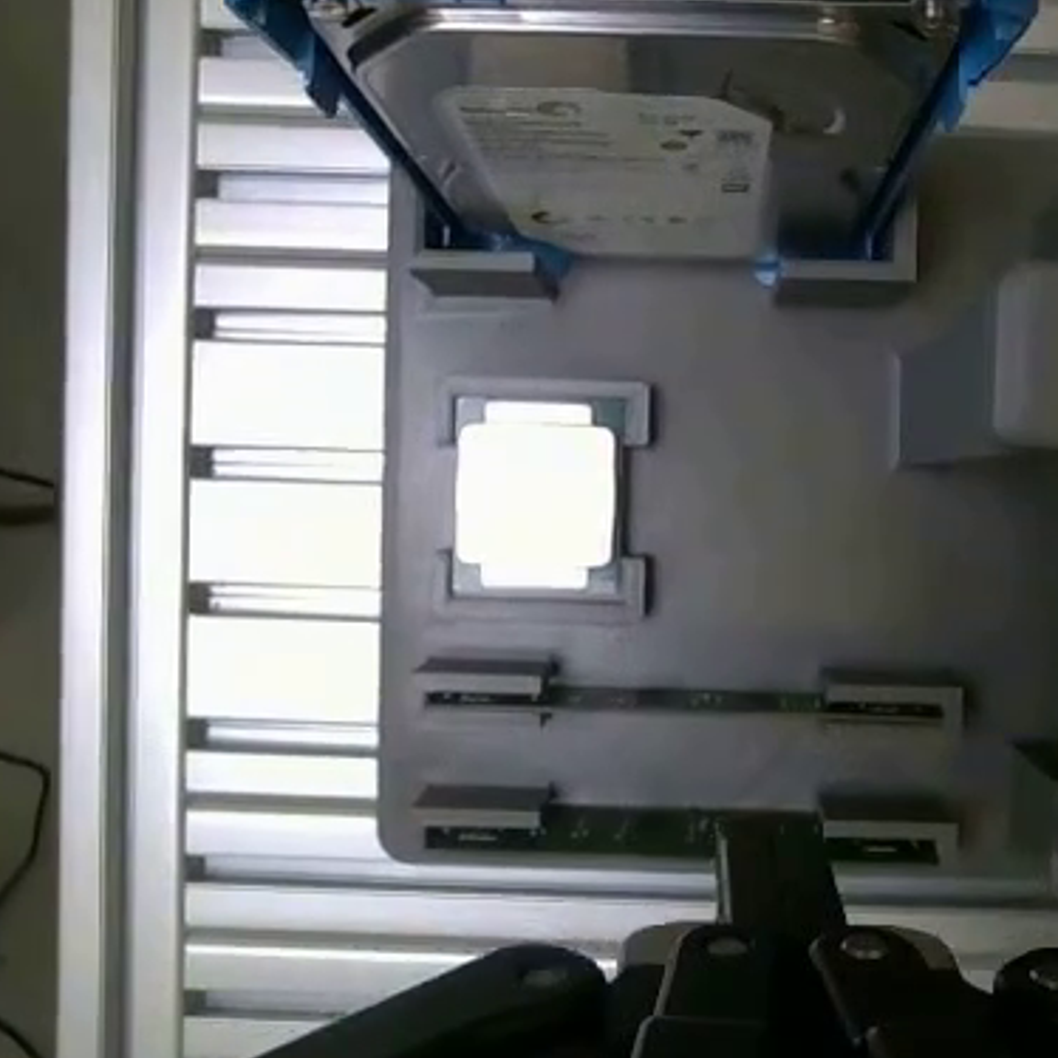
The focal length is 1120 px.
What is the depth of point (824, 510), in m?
0.31
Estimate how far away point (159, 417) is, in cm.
31.9
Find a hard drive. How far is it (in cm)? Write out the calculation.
Location: (595, 72)
Opposite edges: (286, 54), (979, 79)
Apparent size = √((979 - 286)² + (79 - 54)²) = 693 px
True size ≈ 11.2 cm
Depth = focal length · true size / apparent size = 1120 · 11.2 / 693 = 18.1 cm
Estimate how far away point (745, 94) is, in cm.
18.8
